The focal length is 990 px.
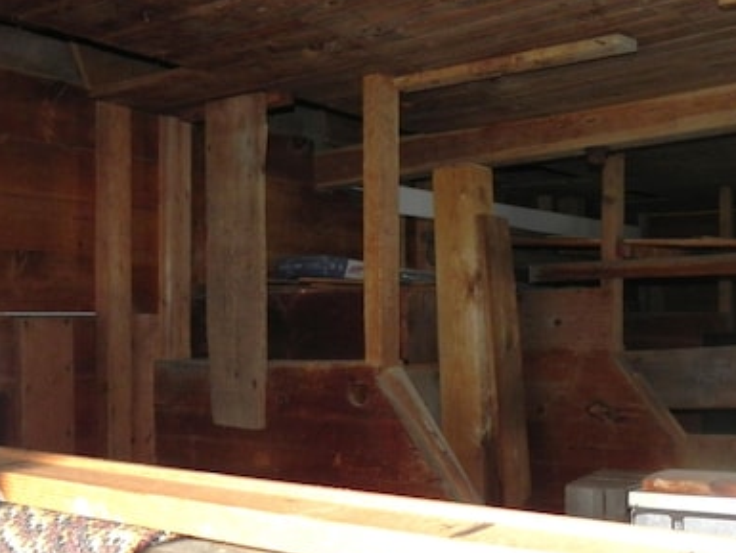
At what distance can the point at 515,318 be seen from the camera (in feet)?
11.1

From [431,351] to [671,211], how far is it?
4122mm

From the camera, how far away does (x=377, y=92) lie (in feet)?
10.8

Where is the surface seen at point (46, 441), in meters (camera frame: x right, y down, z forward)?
(-1.12, 0.58, 3.57)

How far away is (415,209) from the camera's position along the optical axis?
4382 mm

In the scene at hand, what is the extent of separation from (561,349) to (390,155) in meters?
1.05

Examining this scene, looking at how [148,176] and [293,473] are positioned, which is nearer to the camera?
[293,473]

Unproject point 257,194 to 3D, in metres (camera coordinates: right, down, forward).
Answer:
(-0.38, -0.28, 3.46)

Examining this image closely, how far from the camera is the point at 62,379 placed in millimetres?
3604

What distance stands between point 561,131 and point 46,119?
5.96ft

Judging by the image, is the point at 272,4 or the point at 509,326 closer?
the point at 272,4

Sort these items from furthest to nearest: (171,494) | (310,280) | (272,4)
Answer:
(310,280) → (272,4) → (171,494)

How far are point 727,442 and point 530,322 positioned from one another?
88 centimetres

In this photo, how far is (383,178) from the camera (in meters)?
3.30

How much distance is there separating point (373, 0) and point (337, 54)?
495 mm

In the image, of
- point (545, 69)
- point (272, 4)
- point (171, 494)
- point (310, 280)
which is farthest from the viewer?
point (310, 280)

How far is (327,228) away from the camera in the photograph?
4629 millimetres

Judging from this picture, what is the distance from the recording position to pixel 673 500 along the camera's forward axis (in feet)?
3.97

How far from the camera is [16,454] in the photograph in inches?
55.5

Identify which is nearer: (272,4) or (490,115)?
(272,4)

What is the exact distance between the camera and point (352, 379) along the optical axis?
321 centimetres

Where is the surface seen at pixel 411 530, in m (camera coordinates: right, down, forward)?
(0.04, 0.23, 0.89)

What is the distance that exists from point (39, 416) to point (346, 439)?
3.70 feet
